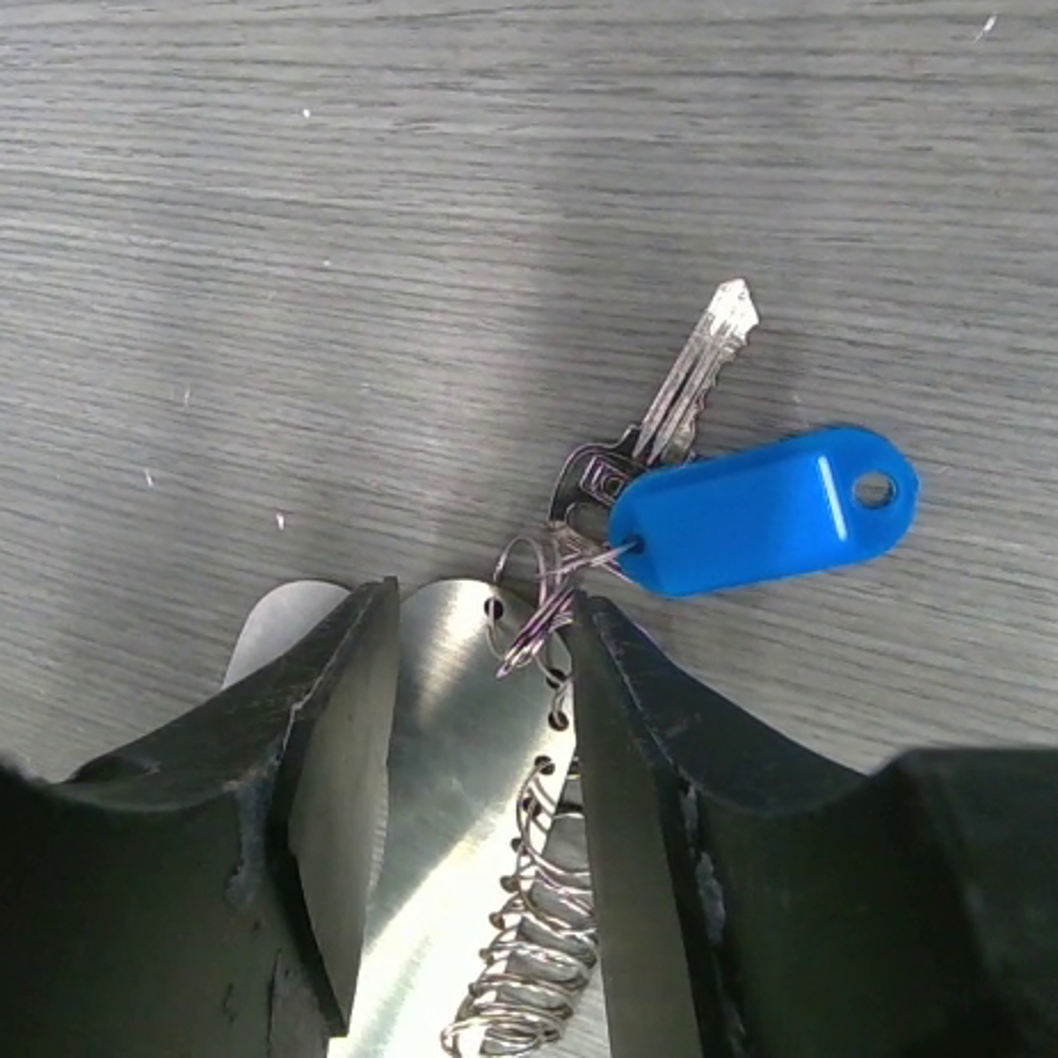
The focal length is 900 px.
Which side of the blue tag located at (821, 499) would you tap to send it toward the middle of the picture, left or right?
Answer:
Right
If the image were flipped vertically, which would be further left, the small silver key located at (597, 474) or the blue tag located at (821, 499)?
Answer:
The small silver key
